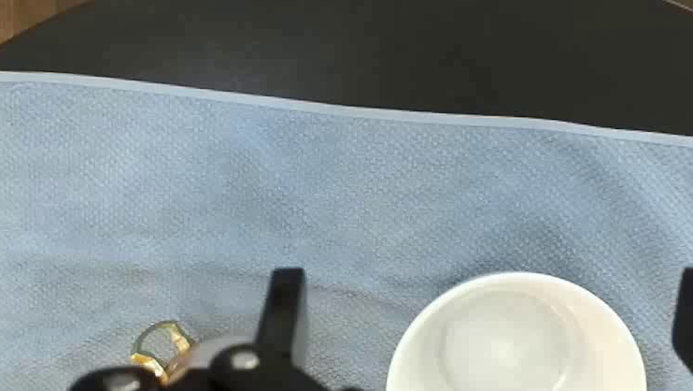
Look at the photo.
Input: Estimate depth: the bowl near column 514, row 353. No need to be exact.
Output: 474 mm
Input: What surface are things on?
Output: They are on a light blue textured cloth spread over a dark surface.
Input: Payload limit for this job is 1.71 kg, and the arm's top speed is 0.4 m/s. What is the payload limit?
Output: 1.71 kg
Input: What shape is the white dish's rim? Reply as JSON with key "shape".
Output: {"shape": "round"}
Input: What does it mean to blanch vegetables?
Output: Boil briefly, then chill in ice water
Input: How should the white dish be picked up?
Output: Grip it gently by the rim and keep it level while lifting.
